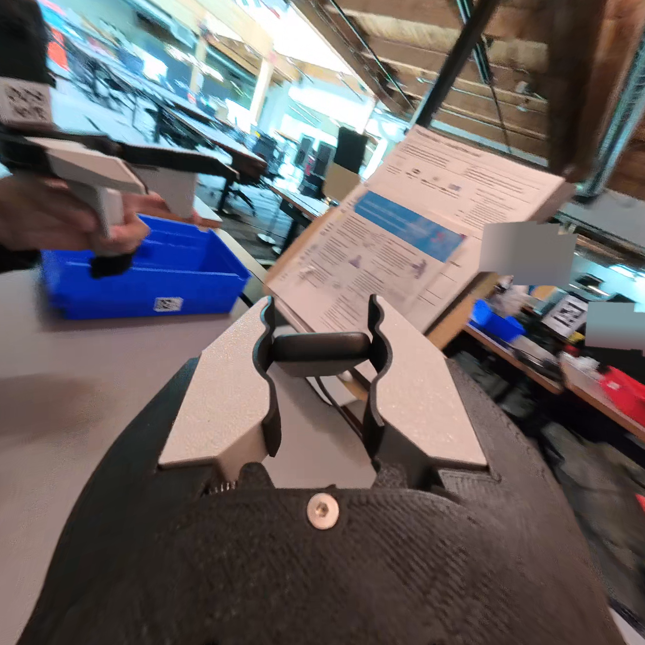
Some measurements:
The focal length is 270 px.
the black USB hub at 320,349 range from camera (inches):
4.0
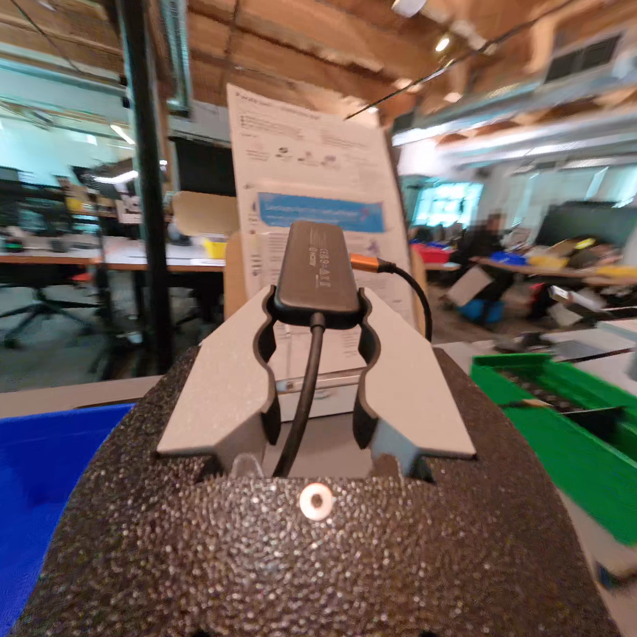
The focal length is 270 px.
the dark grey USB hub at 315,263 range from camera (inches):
5.7
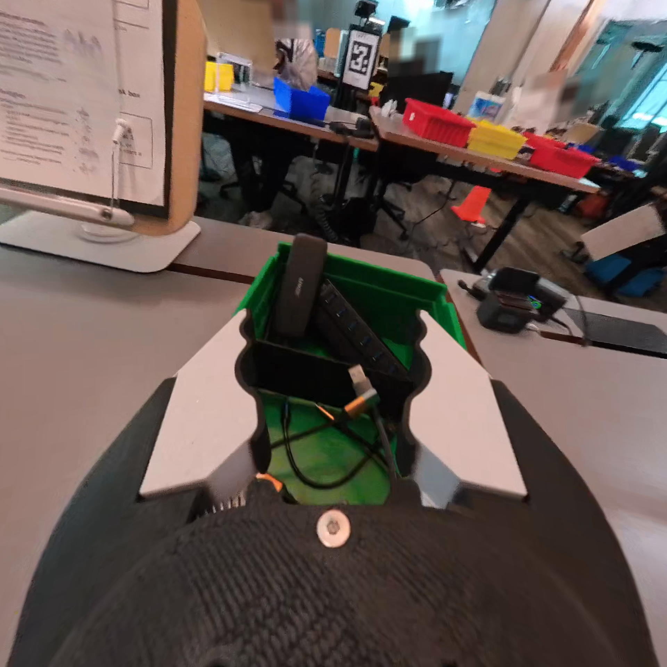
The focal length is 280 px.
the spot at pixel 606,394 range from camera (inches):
17.1
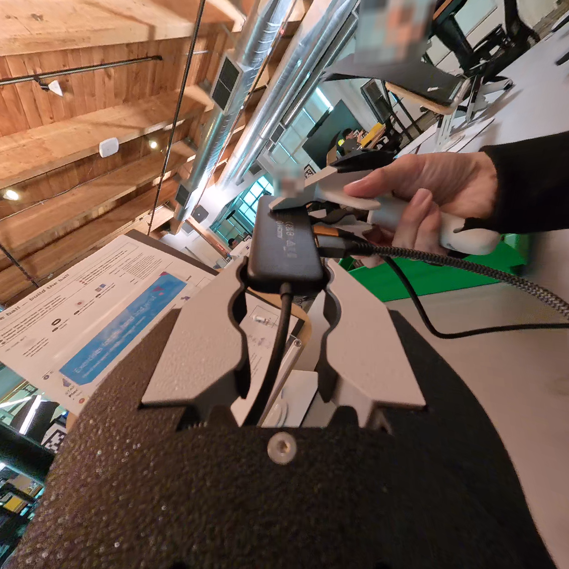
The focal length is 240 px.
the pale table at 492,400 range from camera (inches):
9.4
